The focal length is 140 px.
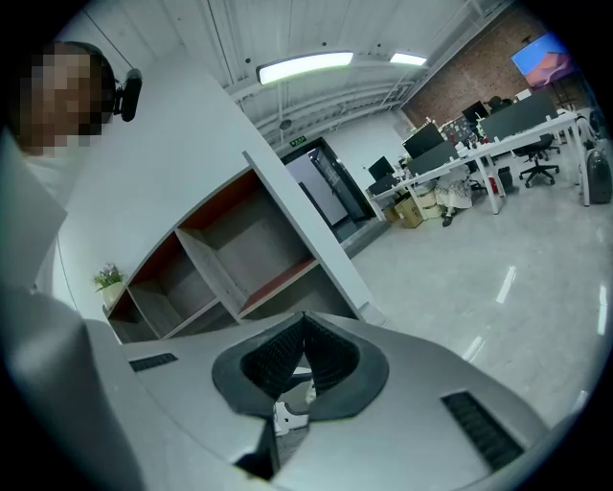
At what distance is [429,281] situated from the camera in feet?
3.974

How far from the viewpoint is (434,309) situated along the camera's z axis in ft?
3.095

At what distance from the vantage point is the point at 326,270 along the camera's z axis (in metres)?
0.341

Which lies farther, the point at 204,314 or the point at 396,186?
the point at 396,186

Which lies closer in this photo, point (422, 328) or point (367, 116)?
point (422, 328)

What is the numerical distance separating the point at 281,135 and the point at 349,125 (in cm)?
209.5

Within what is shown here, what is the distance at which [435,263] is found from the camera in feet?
4.375

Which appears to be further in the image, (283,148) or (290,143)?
(283,148)

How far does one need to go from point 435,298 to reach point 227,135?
1.816 m

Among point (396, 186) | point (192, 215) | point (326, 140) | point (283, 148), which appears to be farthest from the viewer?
point (326, 140)

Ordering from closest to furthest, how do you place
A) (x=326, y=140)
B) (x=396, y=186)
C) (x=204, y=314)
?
(x=204, y=314), (x=396, y=186), (x=326, y=140)

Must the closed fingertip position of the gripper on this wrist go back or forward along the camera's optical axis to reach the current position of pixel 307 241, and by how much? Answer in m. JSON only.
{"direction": "forward", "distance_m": 0.230}

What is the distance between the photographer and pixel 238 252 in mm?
439

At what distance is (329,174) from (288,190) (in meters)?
3.739

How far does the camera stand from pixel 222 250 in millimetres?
432

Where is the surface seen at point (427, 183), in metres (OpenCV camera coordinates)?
(1.983, -0.967, 1.886)

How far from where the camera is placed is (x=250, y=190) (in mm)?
409

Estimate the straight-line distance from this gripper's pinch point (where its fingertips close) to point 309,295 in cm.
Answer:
37.9

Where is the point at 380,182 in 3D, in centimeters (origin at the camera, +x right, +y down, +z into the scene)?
(151.9, -123.8, 269.9)

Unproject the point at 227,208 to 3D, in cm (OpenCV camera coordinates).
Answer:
(-25.3, -10.6, 41.5)

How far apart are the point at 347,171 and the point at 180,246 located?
364.3cm

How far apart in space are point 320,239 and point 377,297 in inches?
59.68

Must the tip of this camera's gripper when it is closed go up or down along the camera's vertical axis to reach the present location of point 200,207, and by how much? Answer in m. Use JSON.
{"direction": "up", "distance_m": 0.139}

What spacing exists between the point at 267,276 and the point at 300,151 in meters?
3.746

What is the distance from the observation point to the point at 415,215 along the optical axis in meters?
2.254

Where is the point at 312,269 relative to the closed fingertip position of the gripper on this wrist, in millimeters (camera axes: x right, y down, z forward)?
(23, 37, 353)

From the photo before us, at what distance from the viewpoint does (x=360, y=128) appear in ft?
10.592
